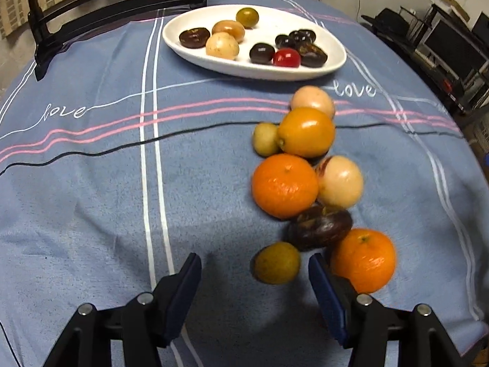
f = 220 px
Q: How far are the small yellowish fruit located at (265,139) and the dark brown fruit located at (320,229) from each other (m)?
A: Roughly 0.08 m.
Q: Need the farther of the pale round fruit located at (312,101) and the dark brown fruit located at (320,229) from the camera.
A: The pale round fruit.
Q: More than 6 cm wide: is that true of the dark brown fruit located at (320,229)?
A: No.
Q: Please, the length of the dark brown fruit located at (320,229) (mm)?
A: Roughly 42 mm.
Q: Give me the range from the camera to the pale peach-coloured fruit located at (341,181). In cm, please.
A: Roughly 14 cm.
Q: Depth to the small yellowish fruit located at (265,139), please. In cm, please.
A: Roughly 16 cm.
